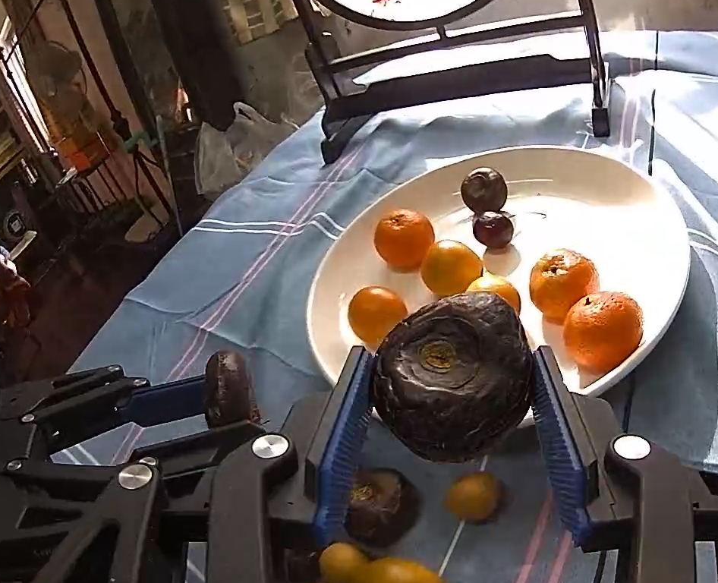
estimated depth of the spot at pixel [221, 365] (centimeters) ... 18.7
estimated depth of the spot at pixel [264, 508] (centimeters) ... 7.0
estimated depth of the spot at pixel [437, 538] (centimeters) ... 20.8
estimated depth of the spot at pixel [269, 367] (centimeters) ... 33.5
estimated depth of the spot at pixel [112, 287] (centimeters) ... 248.1
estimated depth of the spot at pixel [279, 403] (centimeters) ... 31.4
